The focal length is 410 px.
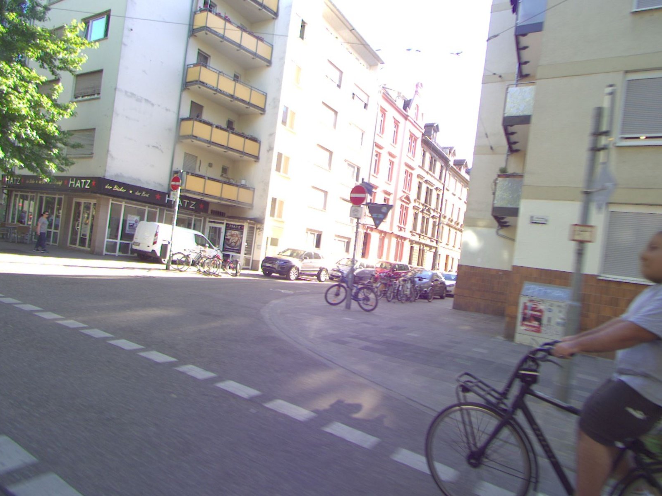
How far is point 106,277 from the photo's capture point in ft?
41.5

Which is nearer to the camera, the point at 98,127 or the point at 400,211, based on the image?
the point at 98,127

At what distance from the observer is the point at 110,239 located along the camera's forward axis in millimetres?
20567

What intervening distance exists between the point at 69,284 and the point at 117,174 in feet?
36.5

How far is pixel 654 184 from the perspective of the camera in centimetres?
811

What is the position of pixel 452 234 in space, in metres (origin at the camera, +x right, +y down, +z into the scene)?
(16.58, -1.67, 54.79)

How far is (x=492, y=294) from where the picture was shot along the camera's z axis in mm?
15241

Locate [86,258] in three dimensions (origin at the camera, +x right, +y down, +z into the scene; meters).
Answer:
(-10.11, 0.45, 17.40)

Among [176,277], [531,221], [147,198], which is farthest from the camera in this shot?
[147,198]

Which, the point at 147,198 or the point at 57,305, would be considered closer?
the point at 57,305

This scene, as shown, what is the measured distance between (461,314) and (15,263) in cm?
1484

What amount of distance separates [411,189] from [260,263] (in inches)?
870

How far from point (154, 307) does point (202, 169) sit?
1665cm

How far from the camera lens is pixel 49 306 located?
725 centimetres

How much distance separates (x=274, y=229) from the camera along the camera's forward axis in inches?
1002

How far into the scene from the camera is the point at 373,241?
35555 millimetres

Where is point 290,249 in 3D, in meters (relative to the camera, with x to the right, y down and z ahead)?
(-2.18, 0.09, 22.40)

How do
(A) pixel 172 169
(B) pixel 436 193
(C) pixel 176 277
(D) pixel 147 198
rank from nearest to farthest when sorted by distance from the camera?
(C) pixel 176 277 < (D) pixel 147 198 < (A) pixel 172 169 < (B) pixel 436 193

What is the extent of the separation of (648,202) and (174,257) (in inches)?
720

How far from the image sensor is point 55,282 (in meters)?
10.2

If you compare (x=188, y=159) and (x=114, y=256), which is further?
(x=188, y=159)

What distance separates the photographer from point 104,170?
1929 centimetres

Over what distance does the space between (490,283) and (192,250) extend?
14106 millimetres
